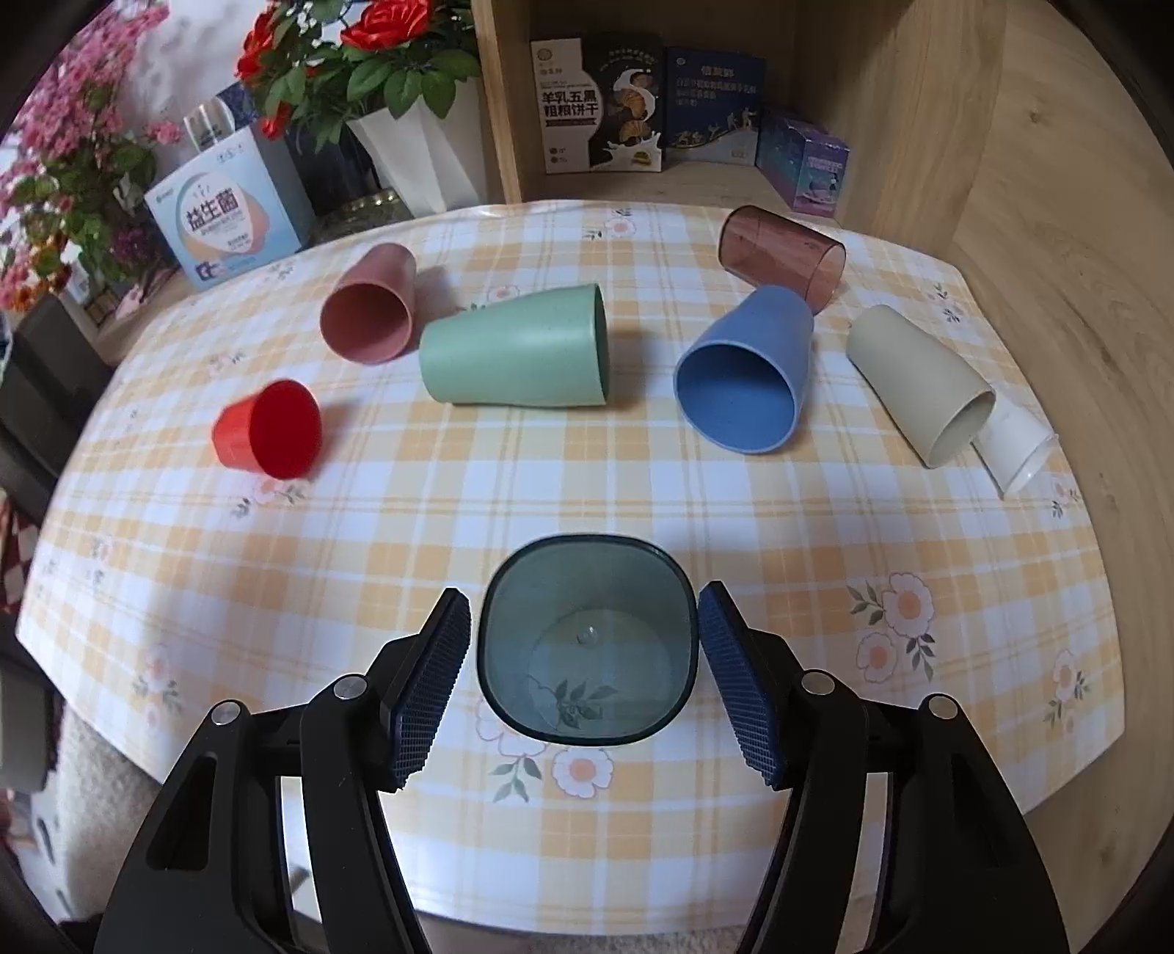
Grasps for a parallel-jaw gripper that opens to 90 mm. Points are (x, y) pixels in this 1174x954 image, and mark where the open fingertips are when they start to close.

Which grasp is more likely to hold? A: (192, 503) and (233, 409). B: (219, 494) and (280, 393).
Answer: B

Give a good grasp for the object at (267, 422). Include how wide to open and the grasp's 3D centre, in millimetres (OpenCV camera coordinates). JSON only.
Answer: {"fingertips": [[247, 486], [313, 376]], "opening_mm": 89, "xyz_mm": [-192, -39, 244]}

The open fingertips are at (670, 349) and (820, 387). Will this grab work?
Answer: Yes

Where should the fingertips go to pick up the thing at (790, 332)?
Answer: [[693, 335], [818, 371]]

